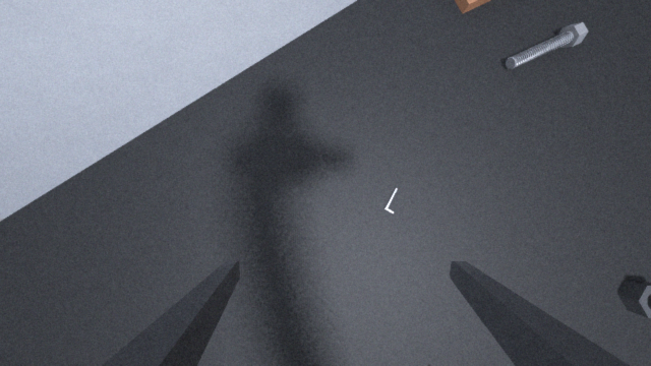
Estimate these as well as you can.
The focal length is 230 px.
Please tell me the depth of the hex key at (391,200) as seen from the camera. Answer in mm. 312
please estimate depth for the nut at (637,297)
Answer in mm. 283
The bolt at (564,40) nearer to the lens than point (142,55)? yes
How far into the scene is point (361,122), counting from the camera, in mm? 325
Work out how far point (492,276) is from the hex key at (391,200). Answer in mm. 165
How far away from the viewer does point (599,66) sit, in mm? 325
